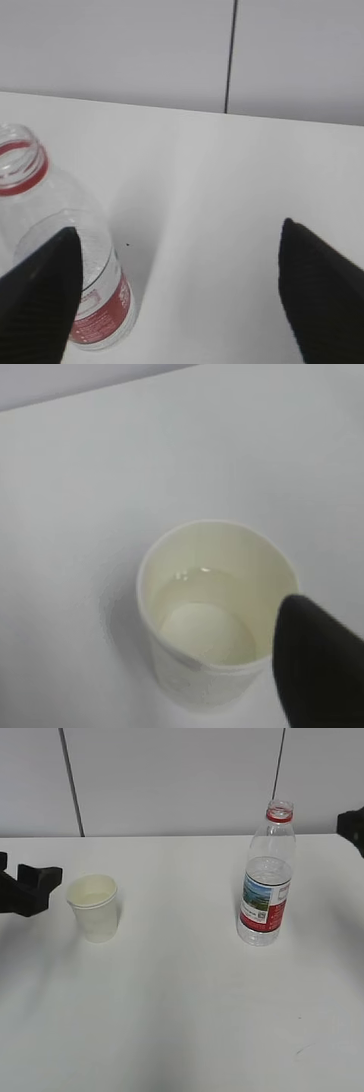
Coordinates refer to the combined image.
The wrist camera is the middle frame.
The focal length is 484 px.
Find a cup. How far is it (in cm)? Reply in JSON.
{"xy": [216, 612], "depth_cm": 29.0}
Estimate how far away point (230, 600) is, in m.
0.275
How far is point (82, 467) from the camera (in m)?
0.387
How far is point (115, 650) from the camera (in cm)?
27.9
